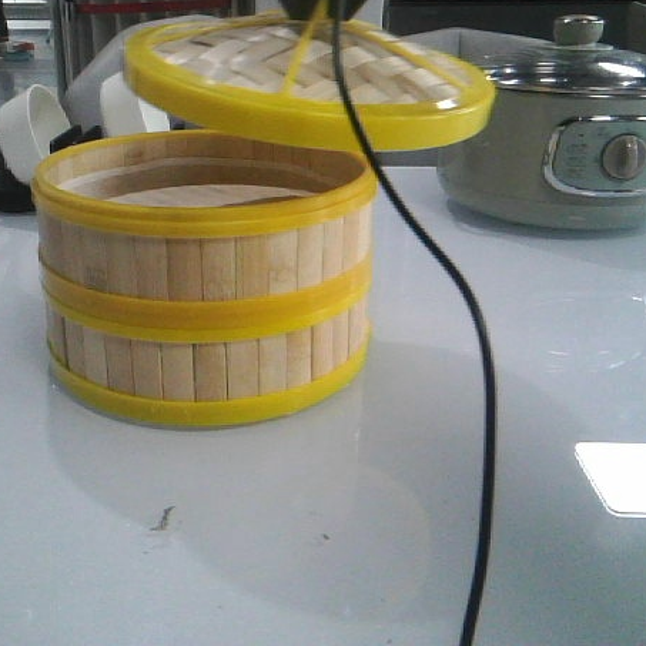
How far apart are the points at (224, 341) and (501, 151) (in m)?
0.419
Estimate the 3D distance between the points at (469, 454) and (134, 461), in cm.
18.3
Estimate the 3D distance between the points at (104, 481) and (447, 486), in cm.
17.7
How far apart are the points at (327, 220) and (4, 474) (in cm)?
21.8
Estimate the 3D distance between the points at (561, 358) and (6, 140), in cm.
57.8
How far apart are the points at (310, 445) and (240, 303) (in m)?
0.090
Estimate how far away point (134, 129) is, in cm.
72.2
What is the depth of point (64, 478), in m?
0.367
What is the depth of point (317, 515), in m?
0.341
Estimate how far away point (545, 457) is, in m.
0.379
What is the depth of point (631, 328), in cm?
51.3
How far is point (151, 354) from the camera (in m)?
0.387
